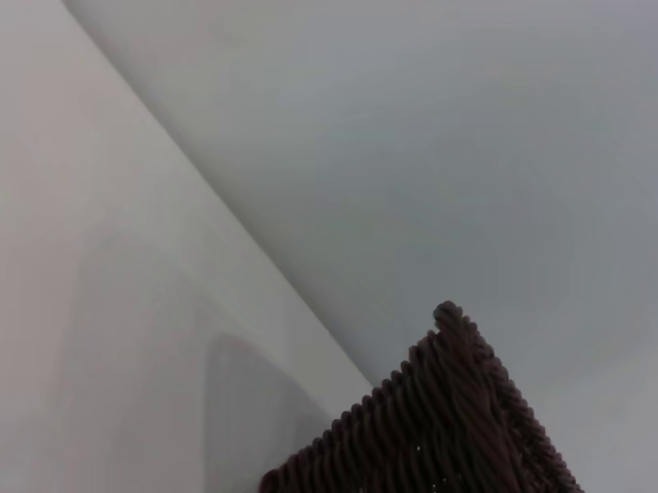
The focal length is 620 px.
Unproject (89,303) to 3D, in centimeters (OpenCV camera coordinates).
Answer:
(-8.0, 1.9, 21.7)

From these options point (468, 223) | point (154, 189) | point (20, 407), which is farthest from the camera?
point (468, 223)

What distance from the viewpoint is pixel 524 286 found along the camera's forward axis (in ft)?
1.47

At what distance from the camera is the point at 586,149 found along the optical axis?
386 mm

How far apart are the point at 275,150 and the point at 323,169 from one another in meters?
0.03

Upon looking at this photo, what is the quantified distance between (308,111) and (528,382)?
29.2 cm

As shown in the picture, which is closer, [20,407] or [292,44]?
[20,407]

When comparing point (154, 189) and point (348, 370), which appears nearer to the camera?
point (154, 189)

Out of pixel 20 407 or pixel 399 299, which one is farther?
pixel 399 299

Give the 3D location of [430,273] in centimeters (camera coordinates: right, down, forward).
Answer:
(7.6, 1.7, 44.0)

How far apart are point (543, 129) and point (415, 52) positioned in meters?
0.09

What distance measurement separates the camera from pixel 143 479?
0.659 ft

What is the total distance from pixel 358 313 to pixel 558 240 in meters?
0.15

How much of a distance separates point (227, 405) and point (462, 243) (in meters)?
0.22

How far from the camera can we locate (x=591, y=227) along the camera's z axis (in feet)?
1.38

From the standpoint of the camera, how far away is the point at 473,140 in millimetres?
382

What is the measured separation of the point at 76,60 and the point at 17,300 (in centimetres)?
14.8

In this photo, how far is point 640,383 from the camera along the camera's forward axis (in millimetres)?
509

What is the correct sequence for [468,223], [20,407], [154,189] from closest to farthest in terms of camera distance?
[20,407]
[154,189]
[468,223]

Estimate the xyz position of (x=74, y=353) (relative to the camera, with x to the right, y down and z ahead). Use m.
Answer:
(-0.078, 0.033, 0.198)

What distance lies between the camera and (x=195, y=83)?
1.156ft

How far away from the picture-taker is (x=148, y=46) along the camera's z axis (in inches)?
13.30

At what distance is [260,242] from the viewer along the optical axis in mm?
416
